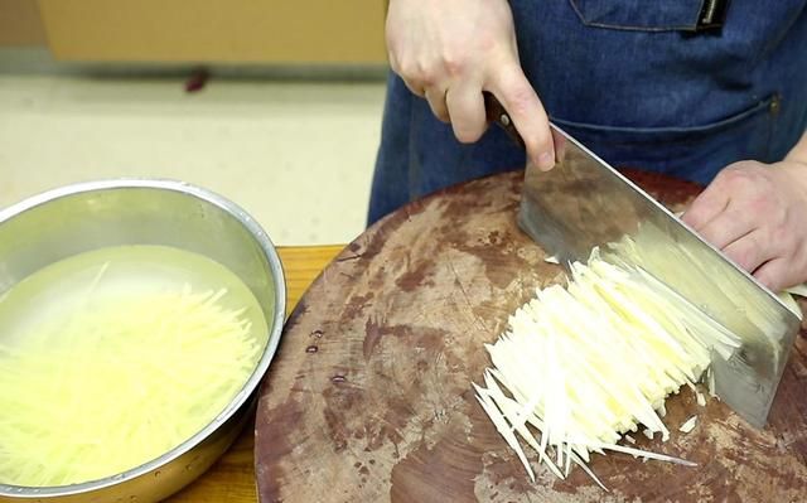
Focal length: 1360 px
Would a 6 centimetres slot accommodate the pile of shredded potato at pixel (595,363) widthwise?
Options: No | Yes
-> No
